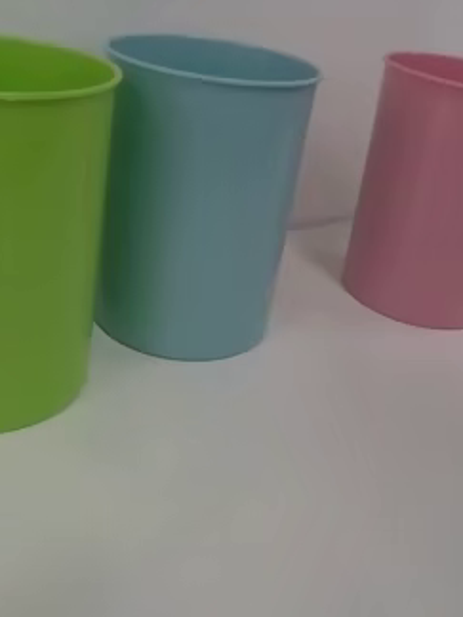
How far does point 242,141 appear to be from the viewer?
0.50m

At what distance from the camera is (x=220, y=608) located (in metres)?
0.38

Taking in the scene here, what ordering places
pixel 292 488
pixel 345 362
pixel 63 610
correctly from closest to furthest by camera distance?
pixel 63 610
pixel 292 488
pixel 345 362

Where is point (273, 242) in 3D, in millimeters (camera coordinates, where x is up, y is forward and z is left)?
(51, 569, -32)

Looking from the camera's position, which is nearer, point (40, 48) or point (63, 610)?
point (63, 610)

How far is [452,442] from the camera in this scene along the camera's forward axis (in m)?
0.54

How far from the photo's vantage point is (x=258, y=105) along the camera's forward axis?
0.49m

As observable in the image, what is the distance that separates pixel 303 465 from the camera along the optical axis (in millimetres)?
493

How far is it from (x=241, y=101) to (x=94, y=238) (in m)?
0.13

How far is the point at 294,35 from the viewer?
694mm

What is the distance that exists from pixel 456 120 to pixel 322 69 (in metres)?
0.19

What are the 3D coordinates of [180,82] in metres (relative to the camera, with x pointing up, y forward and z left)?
(0.147, 0.479, 0.033)

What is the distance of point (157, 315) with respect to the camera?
56.4 centimetres

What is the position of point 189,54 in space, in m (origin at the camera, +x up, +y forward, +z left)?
(0.211, 0.610, 0.035)

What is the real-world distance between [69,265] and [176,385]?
0.14 meters

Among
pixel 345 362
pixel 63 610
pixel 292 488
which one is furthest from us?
pixel 345 362

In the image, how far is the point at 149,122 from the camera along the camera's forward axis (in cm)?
50.0

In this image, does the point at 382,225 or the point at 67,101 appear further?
the point at 382,225

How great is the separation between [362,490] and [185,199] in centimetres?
22.6

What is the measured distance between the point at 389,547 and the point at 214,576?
0.345 feet

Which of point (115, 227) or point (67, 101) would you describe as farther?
point (115, 227)

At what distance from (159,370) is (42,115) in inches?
9.43

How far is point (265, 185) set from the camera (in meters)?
0.53
